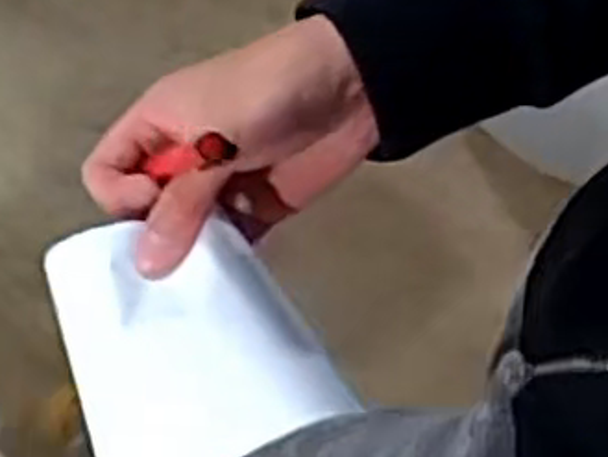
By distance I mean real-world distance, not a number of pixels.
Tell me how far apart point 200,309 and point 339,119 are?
0.274ft

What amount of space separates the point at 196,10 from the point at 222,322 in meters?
1.210

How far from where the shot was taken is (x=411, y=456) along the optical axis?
2.303ft

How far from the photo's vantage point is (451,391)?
1432mm

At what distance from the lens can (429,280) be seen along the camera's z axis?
1440 millimetres

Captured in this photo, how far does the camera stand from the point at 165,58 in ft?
5.087

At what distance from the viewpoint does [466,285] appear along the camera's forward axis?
1.440 metres

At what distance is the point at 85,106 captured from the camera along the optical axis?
4.974 ft

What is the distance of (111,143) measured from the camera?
440 millimetres

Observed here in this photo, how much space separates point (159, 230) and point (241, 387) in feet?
0.212

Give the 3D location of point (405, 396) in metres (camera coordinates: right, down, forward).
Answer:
(0.119, 0.200, 1.434)

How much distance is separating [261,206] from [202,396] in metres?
0.087

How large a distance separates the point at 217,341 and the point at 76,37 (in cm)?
120.0

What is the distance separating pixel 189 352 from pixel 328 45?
0.114 metres

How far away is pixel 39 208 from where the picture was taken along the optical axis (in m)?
1.452

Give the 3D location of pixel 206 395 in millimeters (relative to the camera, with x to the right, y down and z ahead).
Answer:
(-32, 55, 393)

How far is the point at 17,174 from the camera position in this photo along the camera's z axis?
1457 mm

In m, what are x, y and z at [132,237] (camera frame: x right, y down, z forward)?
(-0.062, 0.003, 0.431)
